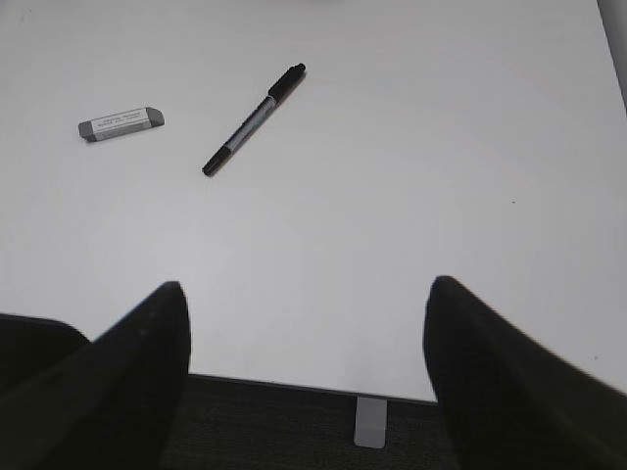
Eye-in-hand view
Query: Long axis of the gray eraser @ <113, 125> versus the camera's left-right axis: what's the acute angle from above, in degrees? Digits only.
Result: 21
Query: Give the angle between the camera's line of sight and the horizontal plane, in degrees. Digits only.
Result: 65
